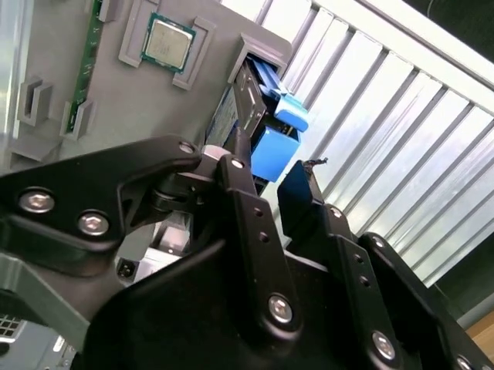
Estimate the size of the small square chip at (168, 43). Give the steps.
Physical size: about 3.6 cm
Edge pixels: (146, 34), (188, 52)
Size in the image = sqrt((188 - 146)^2 + (52 - 34)^2) = 46 px
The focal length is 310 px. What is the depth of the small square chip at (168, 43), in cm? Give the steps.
Distance from the camera = focal length * physical size / size in the image = 310 * 3.6 / 46 = 24.3 cm
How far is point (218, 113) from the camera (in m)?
0.269
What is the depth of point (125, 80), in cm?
27.7
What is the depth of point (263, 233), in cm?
8.3
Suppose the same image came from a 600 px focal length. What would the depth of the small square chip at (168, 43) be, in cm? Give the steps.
Distance from the camera = focal length * physical size / size in the image = 600 * 3.6 / 46 = 47.0 cm
